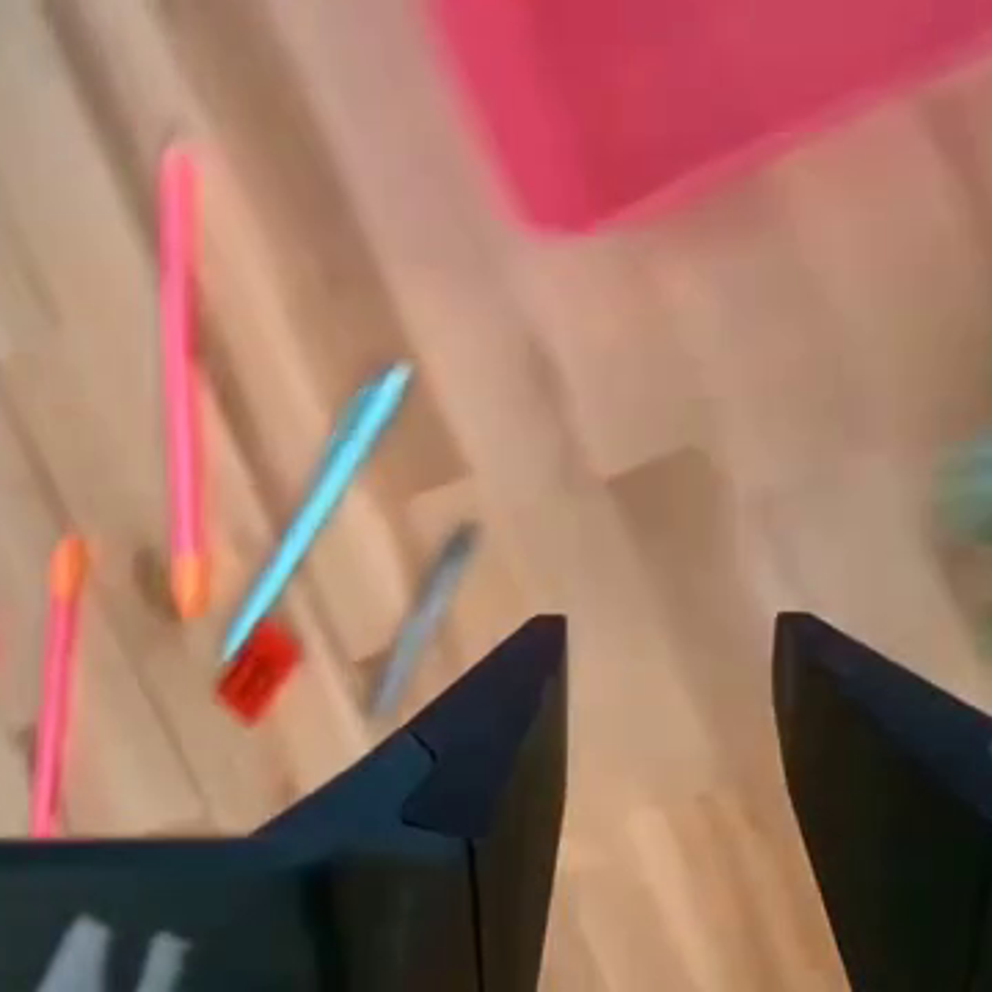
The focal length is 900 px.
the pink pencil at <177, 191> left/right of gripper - Left.
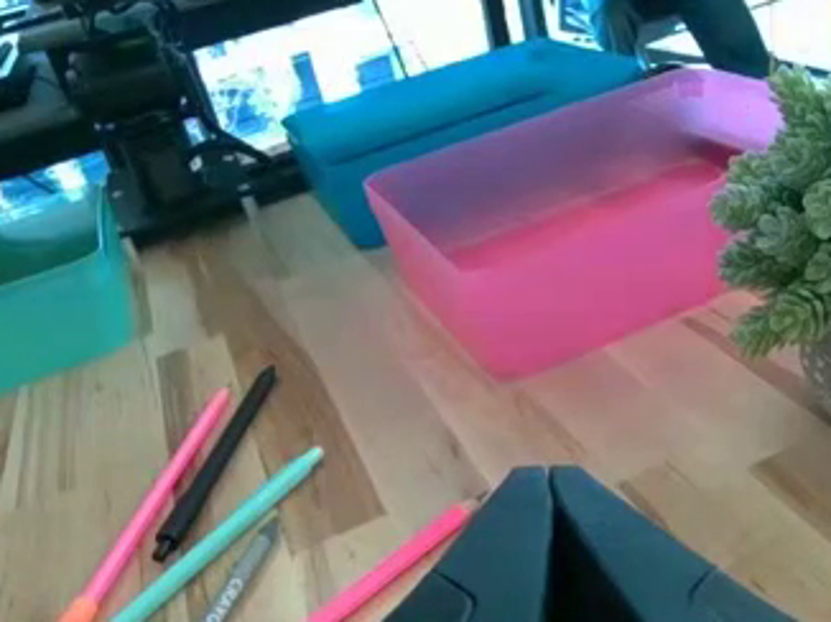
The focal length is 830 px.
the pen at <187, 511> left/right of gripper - Left.
